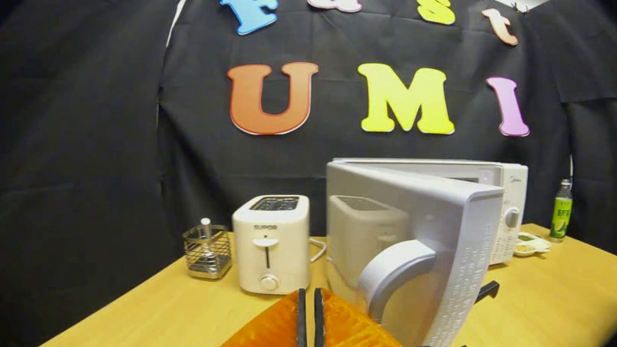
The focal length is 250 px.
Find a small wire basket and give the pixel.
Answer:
[207, 252]

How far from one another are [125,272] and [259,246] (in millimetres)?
594

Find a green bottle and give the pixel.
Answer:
(562, 211)

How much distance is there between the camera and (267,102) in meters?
0.770

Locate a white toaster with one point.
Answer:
(271, 244)

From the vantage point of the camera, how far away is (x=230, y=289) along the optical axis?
366 millimetres

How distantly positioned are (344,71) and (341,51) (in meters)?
0.095

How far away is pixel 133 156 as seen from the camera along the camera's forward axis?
0.630 m

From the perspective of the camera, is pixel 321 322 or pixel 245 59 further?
pixel 245 59

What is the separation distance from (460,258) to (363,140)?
0.700m

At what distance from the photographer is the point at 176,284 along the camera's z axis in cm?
36.4

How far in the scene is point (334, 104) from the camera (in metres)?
0.774

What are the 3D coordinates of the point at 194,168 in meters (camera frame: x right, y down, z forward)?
(-0.385, -0.023, 0.768)

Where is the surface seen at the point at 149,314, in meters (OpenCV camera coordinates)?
(-0.245, 0.236, 0.254)

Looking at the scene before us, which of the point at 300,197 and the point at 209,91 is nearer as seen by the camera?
the point at 300,197

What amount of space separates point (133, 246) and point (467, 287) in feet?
2.747

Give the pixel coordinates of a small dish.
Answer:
(532, 244)

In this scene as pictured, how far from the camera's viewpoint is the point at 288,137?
77.2cm

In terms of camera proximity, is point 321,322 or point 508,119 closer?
point 321,322

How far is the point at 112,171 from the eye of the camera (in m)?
0.559

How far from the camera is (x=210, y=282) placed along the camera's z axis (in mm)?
388
